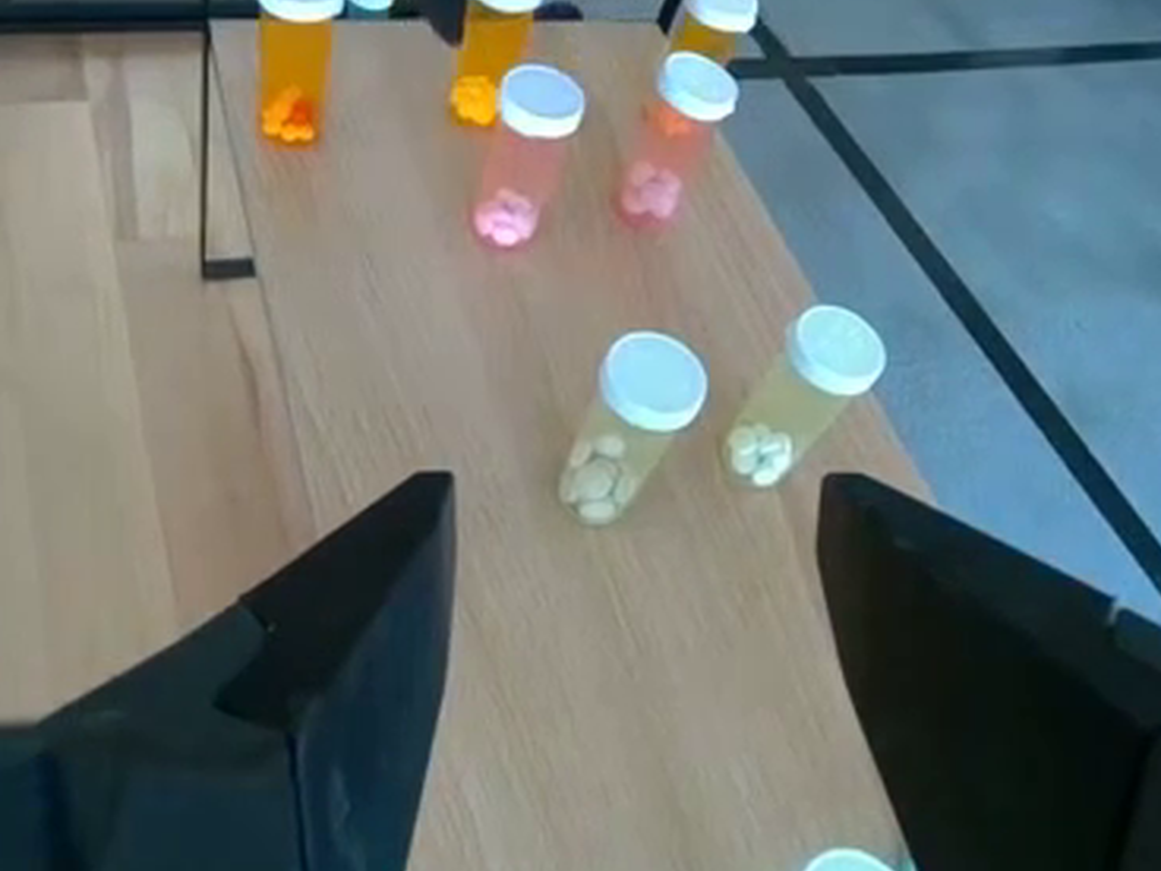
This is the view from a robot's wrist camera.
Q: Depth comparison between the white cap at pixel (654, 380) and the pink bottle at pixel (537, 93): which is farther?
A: the pink bottle
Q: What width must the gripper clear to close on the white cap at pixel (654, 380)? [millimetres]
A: around 27 mm
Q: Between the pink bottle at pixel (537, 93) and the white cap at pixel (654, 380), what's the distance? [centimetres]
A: around 11.0 cm
